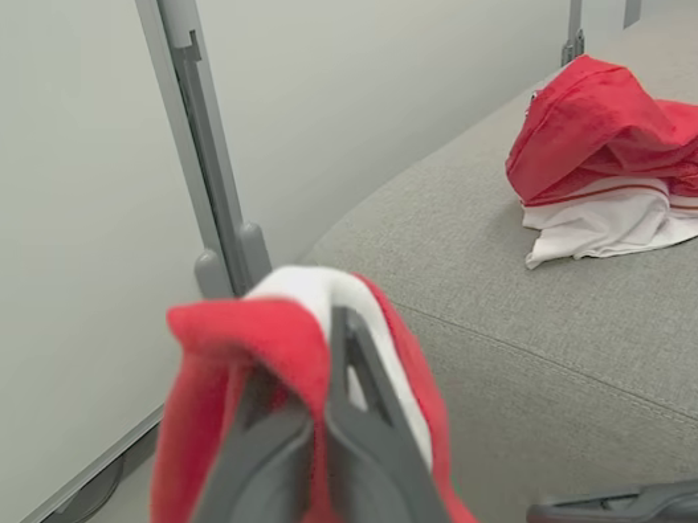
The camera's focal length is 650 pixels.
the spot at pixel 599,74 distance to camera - 45.0 centimetres
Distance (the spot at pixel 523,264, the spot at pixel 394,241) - 12.0 centimetres
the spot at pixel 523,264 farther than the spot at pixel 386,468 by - 43.5 centimetres
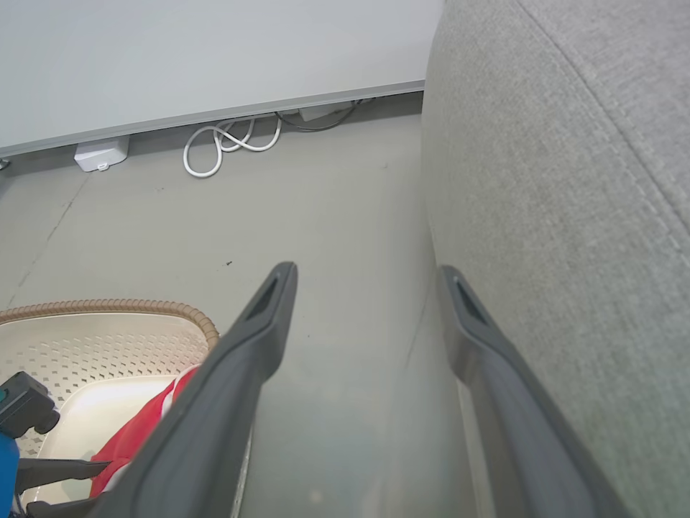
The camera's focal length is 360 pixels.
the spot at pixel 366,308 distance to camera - 46.0 centimetres
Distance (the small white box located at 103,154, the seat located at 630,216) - 86.1 centimetres
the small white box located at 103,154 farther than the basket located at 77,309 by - 38.2 centimetres
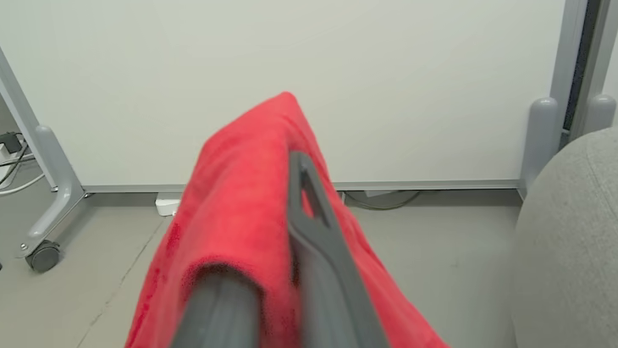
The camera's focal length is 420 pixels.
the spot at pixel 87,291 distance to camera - 76.5 centimetres
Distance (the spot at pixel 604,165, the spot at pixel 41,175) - 127.1 centimetres
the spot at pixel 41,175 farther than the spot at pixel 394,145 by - 38.6 centimetres
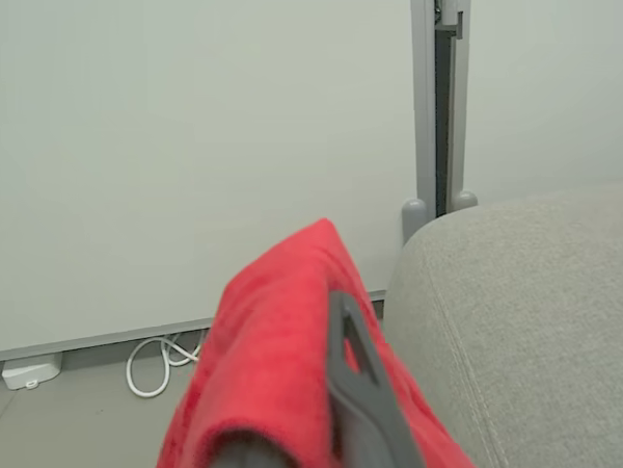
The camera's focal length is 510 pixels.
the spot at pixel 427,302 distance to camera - 42.5 centimetres
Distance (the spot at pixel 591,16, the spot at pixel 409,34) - 24.5 centimetres
